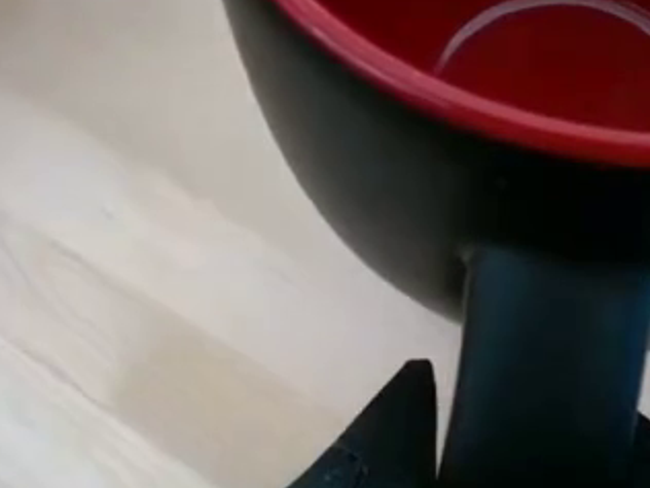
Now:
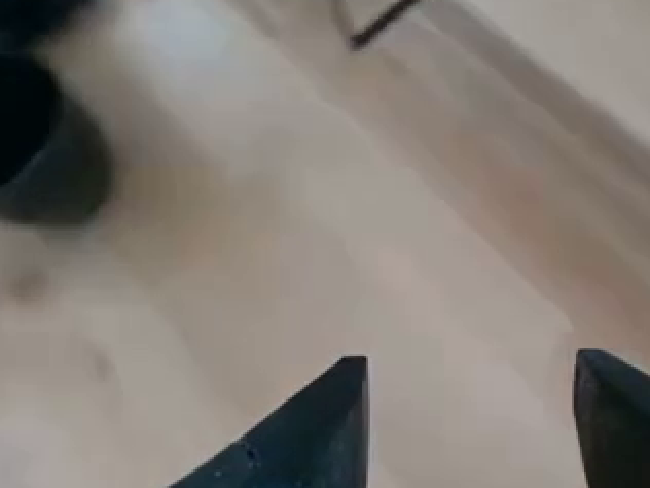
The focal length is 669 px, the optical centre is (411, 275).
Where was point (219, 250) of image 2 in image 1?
out of view
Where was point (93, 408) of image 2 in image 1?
out of view
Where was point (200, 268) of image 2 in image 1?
[43, 25]
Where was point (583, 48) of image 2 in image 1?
out of view
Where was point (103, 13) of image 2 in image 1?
out of view
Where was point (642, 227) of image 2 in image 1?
out of view
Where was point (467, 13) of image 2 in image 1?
out of view
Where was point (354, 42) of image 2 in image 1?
out of view
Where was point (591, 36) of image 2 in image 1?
out of view
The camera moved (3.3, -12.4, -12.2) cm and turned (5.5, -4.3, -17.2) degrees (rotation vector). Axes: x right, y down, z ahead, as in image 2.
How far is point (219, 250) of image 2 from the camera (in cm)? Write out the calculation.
Match in image 1: out of view, so can't triangulate
Estimated depth ≈ 45.6 cm
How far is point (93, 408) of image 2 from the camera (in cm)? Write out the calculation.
Match in image 1: out of view, so can't triangulate
Estimated depth ≈ 43.3 cm
